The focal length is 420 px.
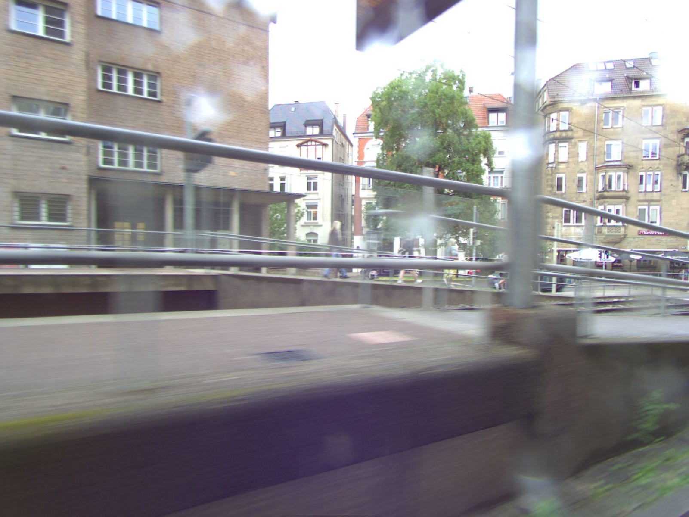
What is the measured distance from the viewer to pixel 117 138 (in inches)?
55.0

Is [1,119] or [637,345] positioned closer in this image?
[1,119]

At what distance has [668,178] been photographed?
4597 centimetres

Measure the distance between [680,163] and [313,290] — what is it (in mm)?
50597

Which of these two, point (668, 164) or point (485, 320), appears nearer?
point (485, 320)

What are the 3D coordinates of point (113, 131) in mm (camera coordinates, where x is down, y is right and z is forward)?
(-426, -807, 1465)

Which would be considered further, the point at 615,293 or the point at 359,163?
the point at 615,293

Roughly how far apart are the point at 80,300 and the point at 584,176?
5124 centimetres

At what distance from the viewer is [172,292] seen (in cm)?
960

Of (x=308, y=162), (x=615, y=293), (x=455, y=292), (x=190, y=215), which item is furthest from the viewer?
(x=615, y=293)

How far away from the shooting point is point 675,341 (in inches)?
140

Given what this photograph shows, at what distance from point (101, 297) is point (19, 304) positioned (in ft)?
4.63

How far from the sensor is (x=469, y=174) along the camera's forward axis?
2790 centimetres

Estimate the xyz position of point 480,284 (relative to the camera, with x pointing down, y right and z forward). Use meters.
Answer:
(0.15, 0.80, 2.51)

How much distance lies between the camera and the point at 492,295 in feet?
8.51

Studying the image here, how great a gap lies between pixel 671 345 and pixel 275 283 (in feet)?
27.2

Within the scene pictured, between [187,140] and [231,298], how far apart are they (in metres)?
8.85

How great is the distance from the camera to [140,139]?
56.1 inches

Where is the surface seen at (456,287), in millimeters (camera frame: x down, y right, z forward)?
(905, 3648, 13987)

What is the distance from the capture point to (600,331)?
3.52 metres

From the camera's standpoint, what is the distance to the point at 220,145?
1.66 m

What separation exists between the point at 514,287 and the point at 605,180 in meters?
58.0

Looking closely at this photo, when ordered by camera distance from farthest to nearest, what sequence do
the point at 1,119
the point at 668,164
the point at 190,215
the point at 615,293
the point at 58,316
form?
the point at 668,164, the point at 615,293, the point at 58,316, the point at 190,215, the point at 1,119
